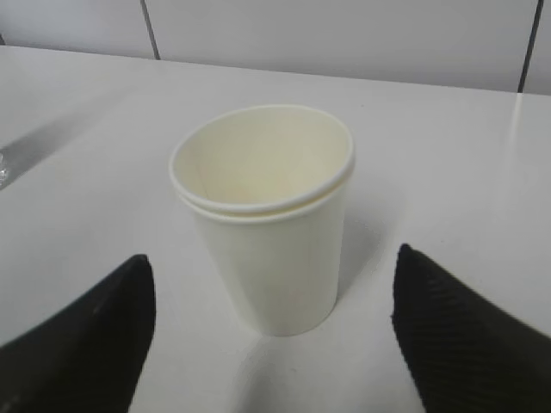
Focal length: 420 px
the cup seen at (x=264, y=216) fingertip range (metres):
0.028
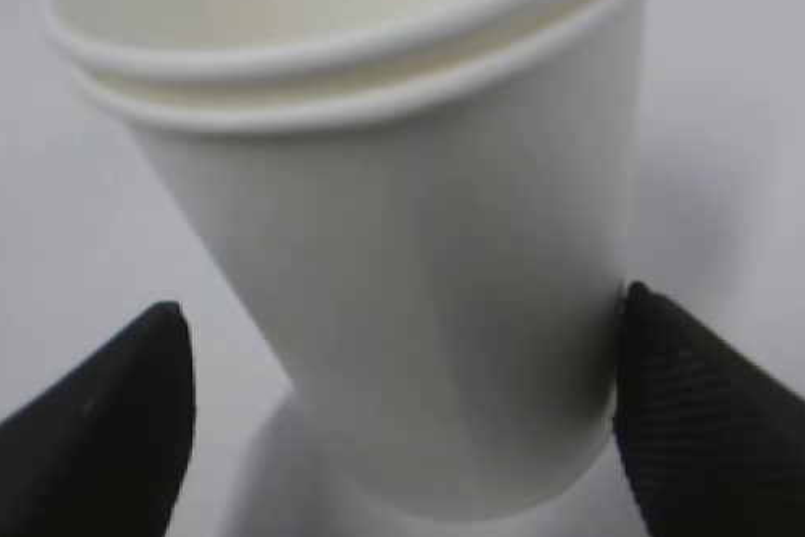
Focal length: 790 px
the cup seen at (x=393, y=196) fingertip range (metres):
0.046
